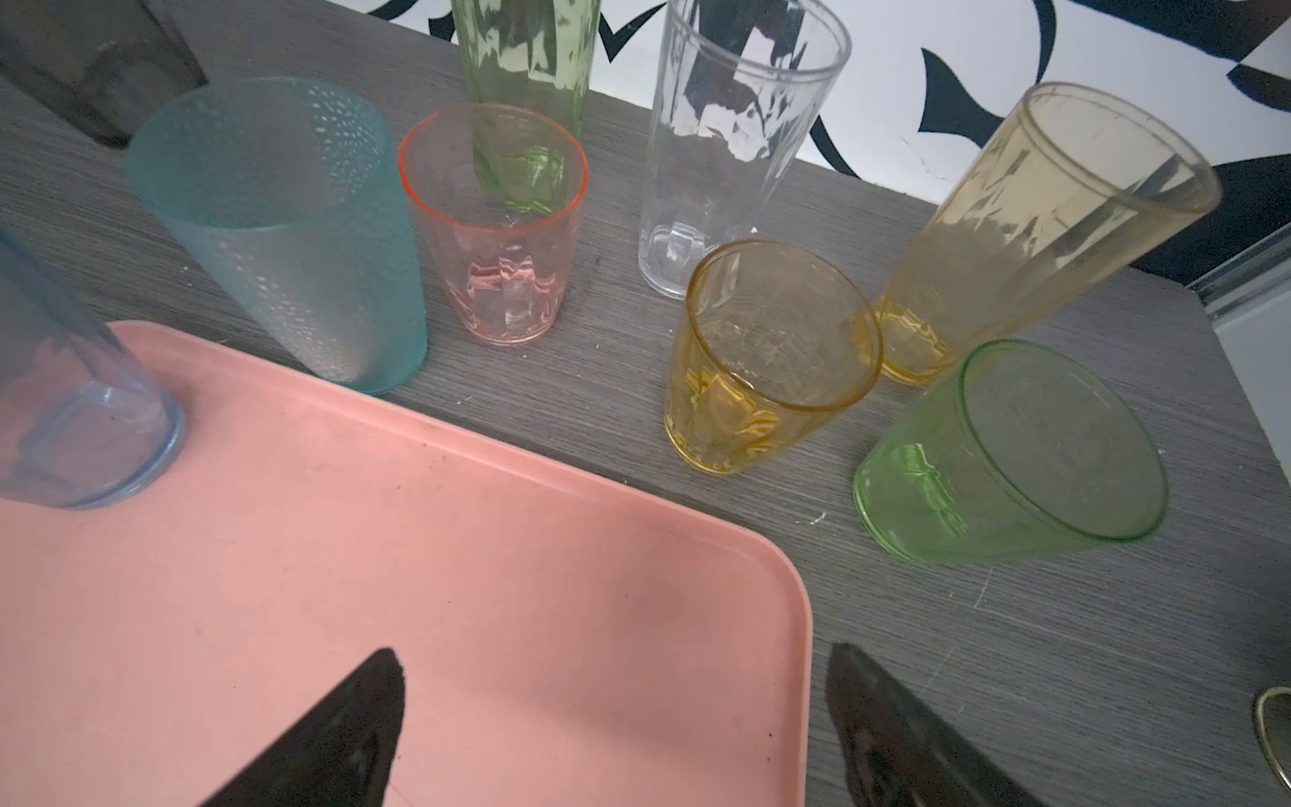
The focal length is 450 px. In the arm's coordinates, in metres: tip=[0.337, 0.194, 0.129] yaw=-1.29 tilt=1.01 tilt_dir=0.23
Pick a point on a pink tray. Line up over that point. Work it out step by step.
Pink tray: pixel (594, 626)
Spot straight below the gripper: (588, 682)
Offset right in the picture ≈ 0.002 m
Offset up in the picture ≈ 0.021 m
Picture right, in the arm's axes = (cos(yaw), sin(yaw)) = (cos(-1.29), sin(-1.29)) = (0.277, -0.961)
Picture up, in the arm's axes = (-sin(yaw), cos(yaw)) = (0.961, 0.277)
Move = offset right × picture right + offset up × picture up = 0.002 × (0.277, -0.961) + 0.021 × (0.961, 0.277) = (0.021, 0.004) m
New position = tip + move = (0.337, 0.194) + (0.021, 0.004) = (0.358, 0.198) m
Distance to move = √(0.021² + 0.004²) = 0.021 m
Already lined up (within 0.02 m)? 0.021 ≥ 0.02, so no
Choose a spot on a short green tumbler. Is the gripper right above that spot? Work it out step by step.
Short green tumbler: pixel (1015, 491)
Spot straight below the gripper: (588, 682)
Offset right in the picture ≈ 0.149 m
Offset up in the picture ≈ 0.054 m
Picture right, in the arm's axes = (cos(yaw), sin(yaw)) = (cos(-1.29), sin(-1.29)) = (0.277, -0.961)
Picture up, in the arm's axes = (-sin(yaw), cos(yaw)) = (0.961, 0.277)
Move = offset right × picture right + offset up × picture up = 0.149 × (0.277, -0.961) + 0.054 × (0.961, 0.277) = (0.093, -0.128) m
New position = tip + move = (0.337, 0.194) + (0.093, -0.128) = (0.430, 0.066) m
Distance to move = √(0.093² + (-0.128)²) = 0.158 m
Lined up (within 0.02 m)? 0.158 ≥ 0.02, so no
